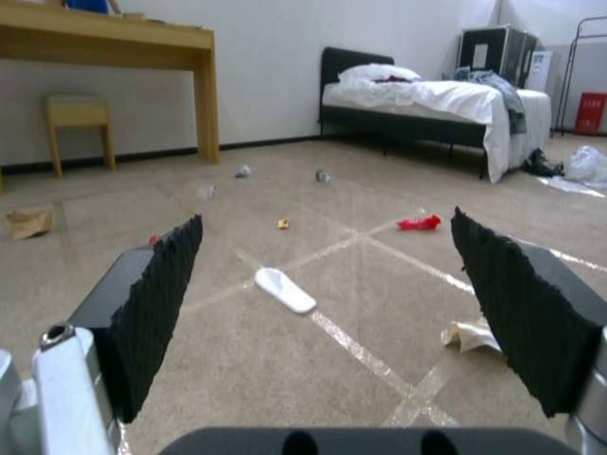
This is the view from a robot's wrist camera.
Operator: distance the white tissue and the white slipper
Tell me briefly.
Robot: Around 573 millimeters, point to point.
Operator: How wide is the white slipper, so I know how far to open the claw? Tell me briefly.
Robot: Roughly 94 millimeters.
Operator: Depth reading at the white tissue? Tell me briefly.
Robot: Somewhere near 838 millimeters.
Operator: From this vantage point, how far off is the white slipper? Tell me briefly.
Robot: I'd say 1062 millimeters.
